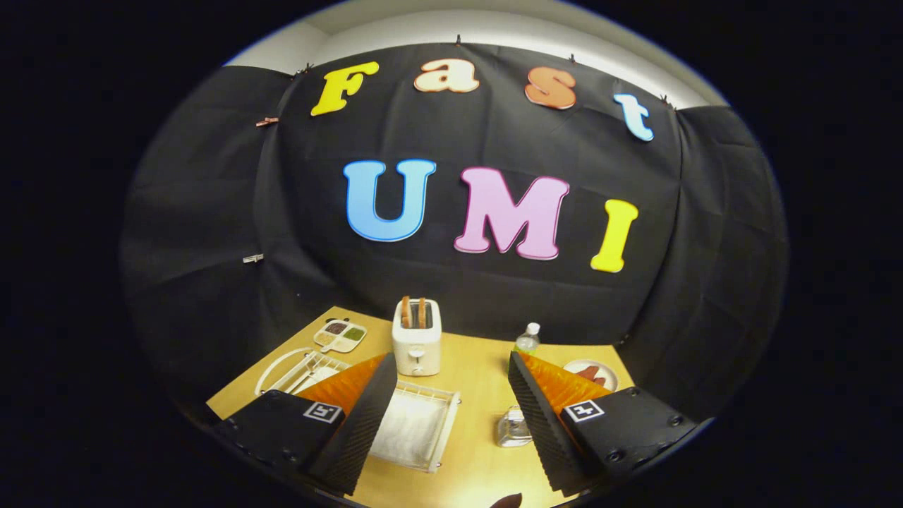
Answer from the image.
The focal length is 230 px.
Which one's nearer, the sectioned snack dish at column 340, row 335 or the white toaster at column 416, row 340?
the white toaster

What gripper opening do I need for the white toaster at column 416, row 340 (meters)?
0.116 m

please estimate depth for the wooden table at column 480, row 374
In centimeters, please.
57.4 cm

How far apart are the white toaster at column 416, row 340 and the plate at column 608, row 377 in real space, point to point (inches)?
23.3 in

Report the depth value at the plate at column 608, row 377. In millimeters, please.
511 mm

